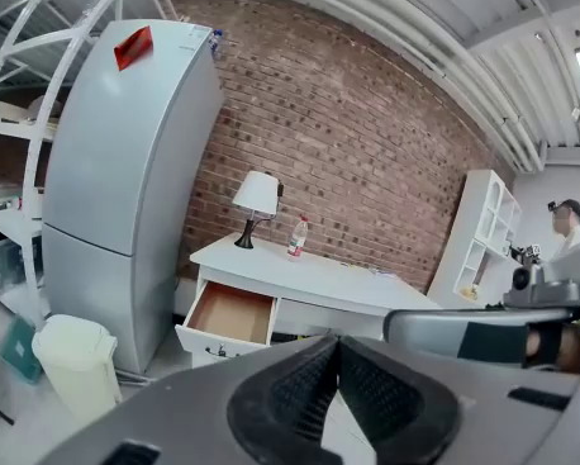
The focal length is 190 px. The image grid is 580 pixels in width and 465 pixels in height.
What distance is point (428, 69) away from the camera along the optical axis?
3.632ft

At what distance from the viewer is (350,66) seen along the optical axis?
1.14 metres

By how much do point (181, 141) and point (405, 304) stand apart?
125.8 cm

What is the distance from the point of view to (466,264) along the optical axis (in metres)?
1.25

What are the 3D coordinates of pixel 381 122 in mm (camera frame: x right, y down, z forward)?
(664, -863, 1247)

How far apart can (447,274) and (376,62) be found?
1962 mm

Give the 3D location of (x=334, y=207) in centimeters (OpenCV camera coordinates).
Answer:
(31.1, -18.1, 132.0)

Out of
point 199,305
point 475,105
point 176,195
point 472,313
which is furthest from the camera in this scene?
point 475,105

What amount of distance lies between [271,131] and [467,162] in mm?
1945

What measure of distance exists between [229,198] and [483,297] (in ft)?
9.67

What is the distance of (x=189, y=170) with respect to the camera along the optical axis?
1001 millimetres

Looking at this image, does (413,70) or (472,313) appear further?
(413,70)

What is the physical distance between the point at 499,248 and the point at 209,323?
263.6 cm

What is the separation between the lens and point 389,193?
1353 mm

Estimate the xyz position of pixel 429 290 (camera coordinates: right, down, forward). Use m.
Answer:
(1.343, 0.580, 1.507)

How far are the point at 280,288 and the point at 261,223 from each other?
62.1 cm

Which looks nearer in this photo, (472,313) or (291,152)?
(472,313)

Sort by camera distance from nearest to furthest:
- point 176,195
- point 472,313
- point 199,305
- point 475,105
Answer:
1. point 472,313
2. point 199,305
3. point 176,195
4. point 475,105

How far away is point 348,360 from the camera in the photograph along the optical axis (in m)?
0.09

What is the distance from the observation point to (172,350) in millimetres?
1034

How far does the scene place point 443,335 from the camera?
7.1cm

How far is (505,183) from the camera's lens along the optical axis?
1529mm

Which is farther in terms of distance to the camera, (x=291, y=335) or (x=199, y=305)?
(x=291, y=335)
